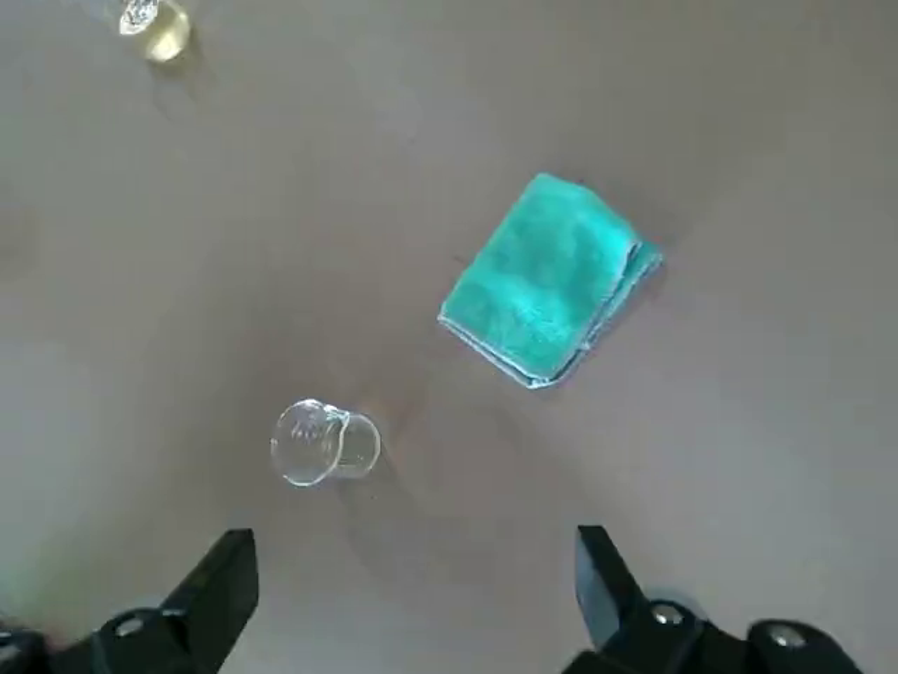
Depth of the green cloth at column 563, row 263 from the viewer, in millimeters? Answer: 413 mm.
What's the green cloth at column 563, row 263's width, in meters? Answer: 0.144 m.
